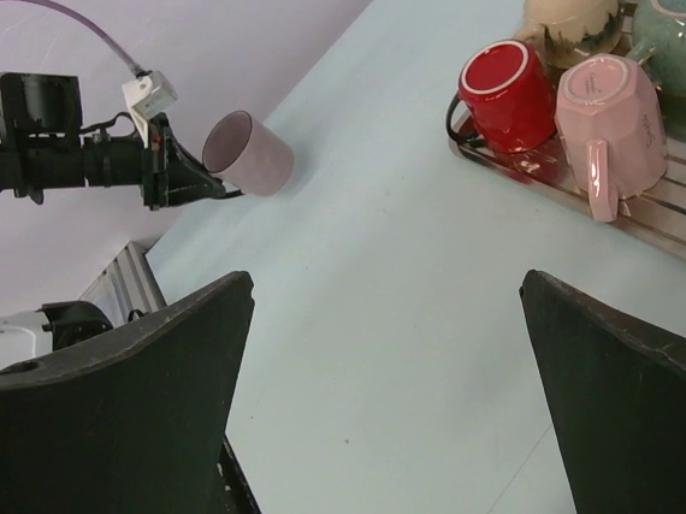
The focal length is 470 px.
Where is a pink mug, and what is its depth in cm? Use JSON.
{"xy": [608, 110], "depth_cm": 34.8}
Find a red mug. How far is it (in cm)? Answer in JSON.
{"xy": [507, 92], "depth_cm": 44.7}
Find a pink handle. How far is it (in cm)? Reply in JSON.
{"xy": [603, 194], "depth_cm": 37.4}
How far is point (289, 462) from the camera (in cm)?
46.3
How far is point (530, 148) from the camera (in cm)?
49.9
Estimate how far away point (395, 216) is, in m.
0.55
